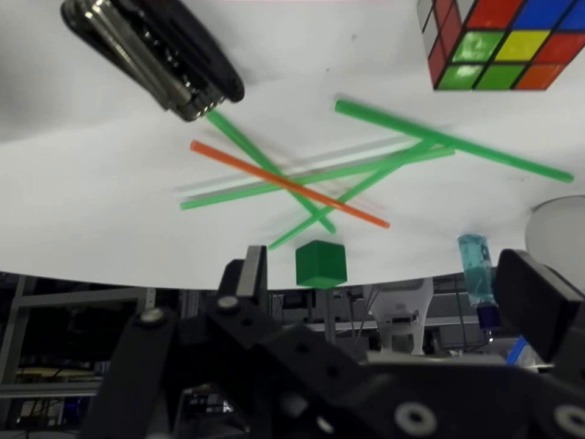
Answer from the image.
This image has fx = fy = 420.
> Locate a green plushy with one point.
Not in the image.
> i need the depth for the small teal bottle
Approximately 514 millimeters.
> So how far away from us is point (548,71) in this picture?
Approximately 182 millimeters.
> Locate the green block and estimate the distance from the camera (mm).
(320,263), 522 millimeters
